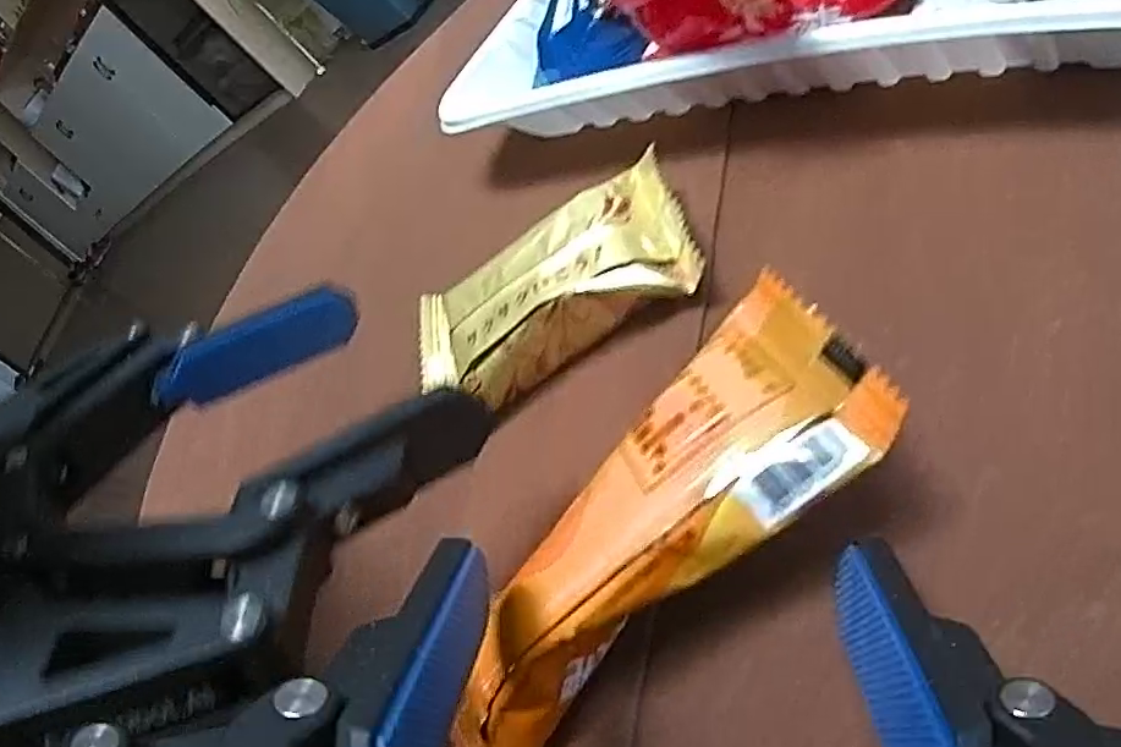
Next: overall length of the gold snack packet at (560, 297). (in cm) Answer in a sentence.
The actual length of the gold snack packet at (560, 297) is close to 8.7 cm.

The orange snack packet at (694, 493) and the gold snack packet at (560, 297): which is further from the camera? Answer in a sentence.
Comparing the gold snack packet at (560, 297) and the orange snack packet at (694, 493), the more distant object is the gold snack packet.

How wide do my fingers need to spread to hold the gold snack packet at (560, 297), in cm? Answer in a sentence.
The true width of the gold snack packet at (560, 297) is 3.7 cm.

Between the gold snack packet at (560, 297) and the orange snack packet at (694, 493), how far is it, in cm? Answer in a sentence.
Measured in 3D, the distance from the orange snack packet at (694, 493) to the gold snack packet at (560, 297) is 7.6 cm.

